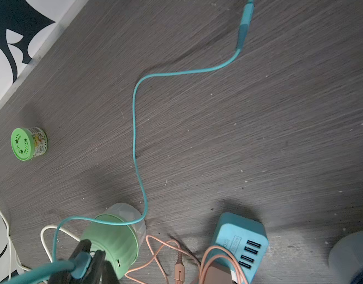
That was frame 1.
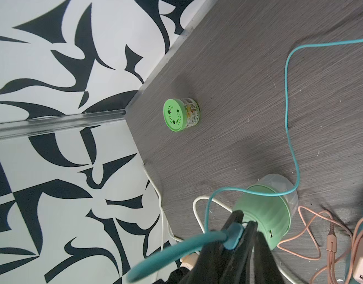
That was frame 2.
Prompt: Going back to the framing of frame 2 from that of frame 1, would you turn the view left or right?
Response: left

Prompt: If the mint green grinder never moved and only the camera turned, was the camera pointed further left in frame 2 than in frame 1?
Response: yes

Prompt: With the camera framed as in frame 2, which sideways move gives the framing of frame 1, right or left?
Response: right

